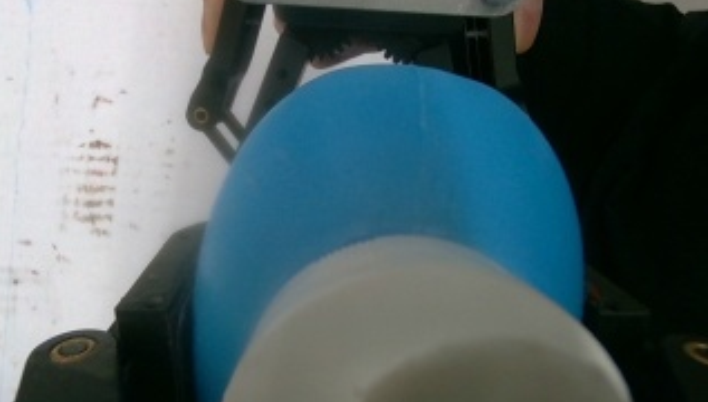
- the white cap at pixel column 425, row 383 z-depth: 5.0 centimetres
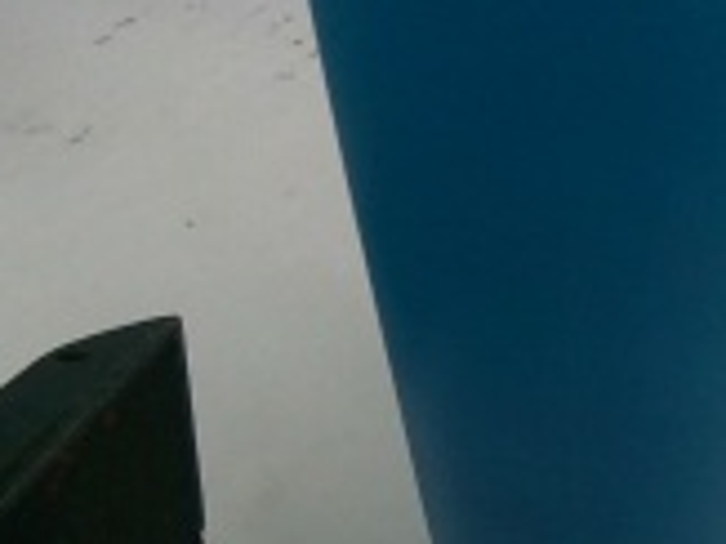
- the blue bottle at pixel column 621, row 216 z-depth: 6.3 centimetres
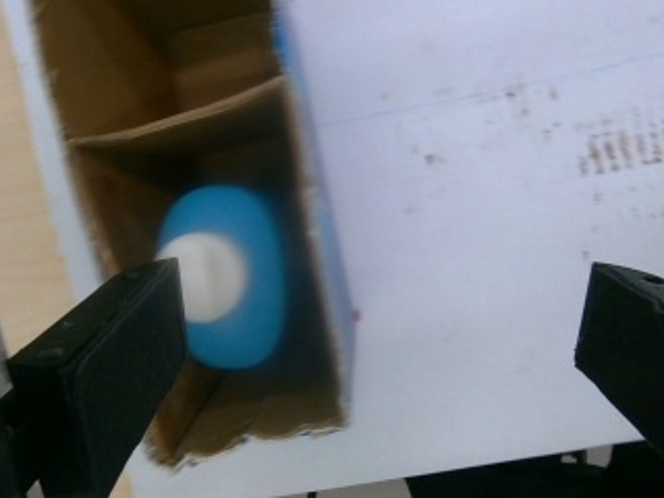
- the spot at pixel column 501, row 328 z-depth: 36.0 centimetres
